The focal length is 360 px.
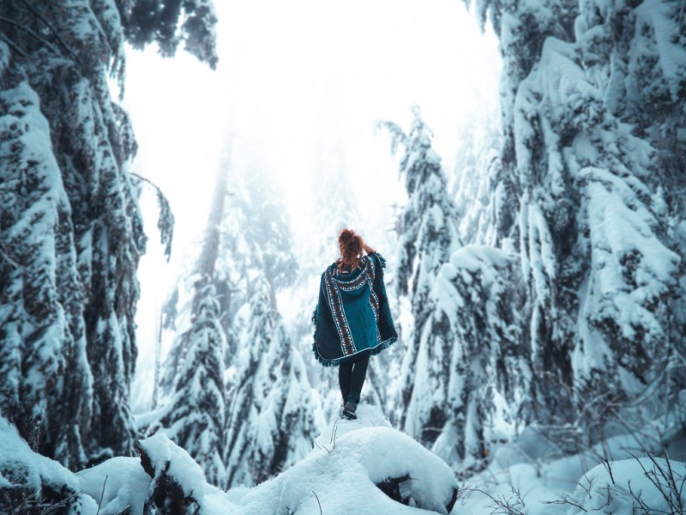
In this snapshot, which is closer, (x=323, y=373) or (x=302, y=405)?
(x=302, y=405)

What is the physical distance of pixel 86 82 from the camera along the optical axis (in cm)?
427

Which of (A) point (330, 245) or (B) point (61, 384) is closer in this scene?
(B) point (61, 384)

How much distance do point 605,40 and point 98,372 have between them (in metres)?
8.19

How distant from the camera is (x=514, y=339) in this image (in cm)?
673

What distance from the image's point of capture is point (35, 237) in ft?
10.6

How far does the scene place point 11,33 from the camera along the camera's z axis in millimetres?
4086

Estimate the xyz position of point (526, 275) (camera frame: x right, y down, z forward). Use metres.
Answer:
(2.95, 0.30, 5.84)

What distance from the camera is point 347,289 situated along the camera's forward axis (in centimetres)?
309

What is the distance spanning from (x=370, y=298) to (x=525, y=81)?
4.84 m

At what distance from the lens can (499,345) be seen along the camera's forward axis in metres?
6.86

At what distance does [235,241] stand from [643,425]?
1778 centimetres

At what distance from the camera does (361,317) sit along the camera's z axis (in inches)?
120

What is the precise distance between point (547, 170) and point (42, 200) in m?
6.28

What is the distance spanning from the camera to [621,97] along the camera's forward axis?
18.0ft

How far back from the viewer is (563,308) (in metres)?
5.16

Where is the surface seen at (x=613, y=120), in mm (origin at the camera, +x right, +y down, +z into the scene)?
(3715, -1878, 4973)

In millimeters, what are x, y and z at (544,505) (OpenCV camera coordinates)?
(1216, 1496, 2189)

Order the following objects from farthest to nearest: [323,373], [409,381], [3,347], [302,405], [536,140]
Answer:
[323,373], [302,405], [409,381], [536,140], [3,347]

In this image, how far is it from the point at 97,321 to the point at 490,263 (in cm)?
654

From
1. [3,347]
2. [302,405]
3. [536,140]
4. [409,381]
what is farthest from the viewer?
[302,405]

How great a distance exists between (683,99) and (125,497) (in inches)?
260

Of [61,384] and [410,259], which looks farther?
[410,259]
